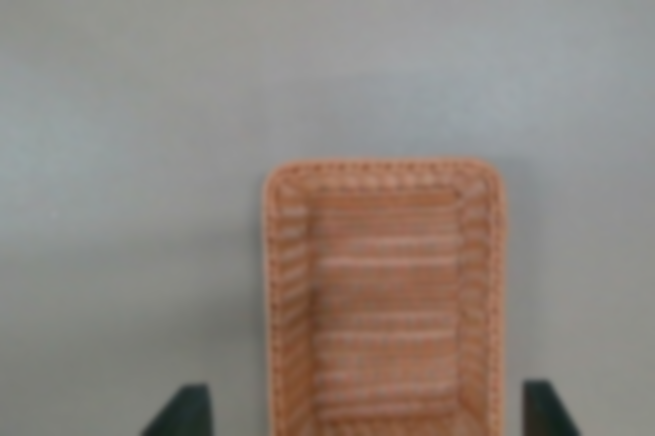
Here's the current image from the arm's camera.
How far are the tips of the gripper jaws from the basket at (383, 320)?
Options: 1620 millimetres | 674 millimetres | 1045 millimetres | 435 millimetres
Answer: 435 millimetres
